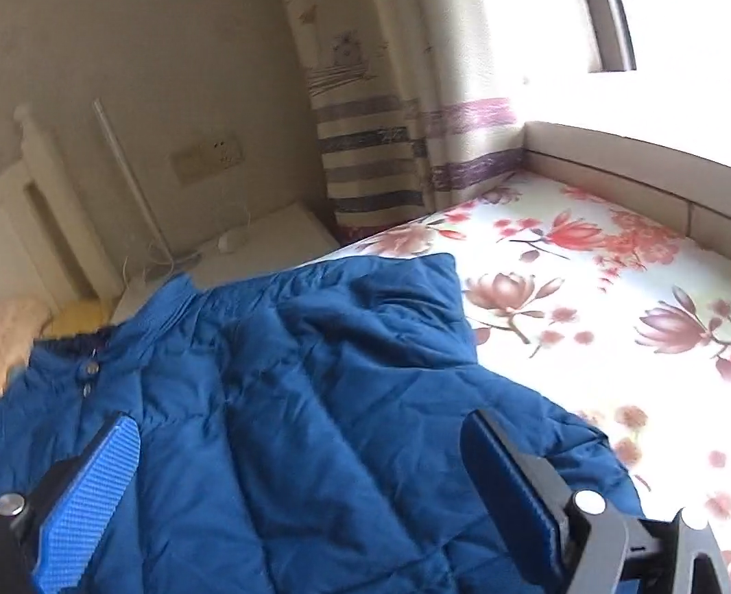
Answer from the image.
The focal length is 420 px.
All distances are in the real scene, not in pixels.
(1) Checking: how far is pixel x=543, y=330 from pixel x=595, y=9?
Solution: My estimate is 725 mm.
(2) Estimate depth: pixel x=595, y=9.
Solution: It's about 567 mm away.
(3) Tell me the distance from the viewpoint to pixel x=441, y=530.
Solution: 126 mm from the camera.
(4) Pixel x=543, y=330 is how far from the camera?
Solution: 240 mm, roughly.
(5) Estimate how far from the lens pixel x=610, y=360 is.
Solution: It's roughly 204 mm from the lens.
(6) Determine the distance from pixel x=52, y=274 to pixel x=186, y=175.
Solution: Around 456 mm.
